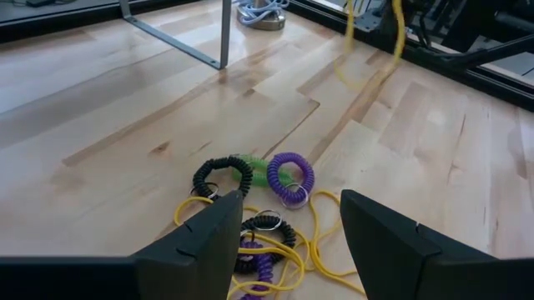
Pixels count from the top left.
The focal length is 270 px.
Question: What side-to-side motion aligns the claw with the black coil at pixel x=221, y=172? I need it in inches. Answer in a sentence.
Answer: The arm's lateral step to align the jaws with the black coil at pixel x=221, y=172 is 2.2 inches left.

Question: Along the approach axis, how far is the black coil at pixel x=221, y=172 ahead of the jaws? I need it in inches. Answer in a sentence.
Answer: The forward offset of the black coil at pixel x=221, y=172 from the gripper's fingertips along the tool axis is 5.4 inches.

Question: I want to know the distance between the gripper fingertips and the purple coil at pixel x=291, y=174. I need it in inches. Answer in a sentence.
Answer: The gap between the jaw tips and the purple coil at pixel x=291, y=174 is about 6.0 inches.

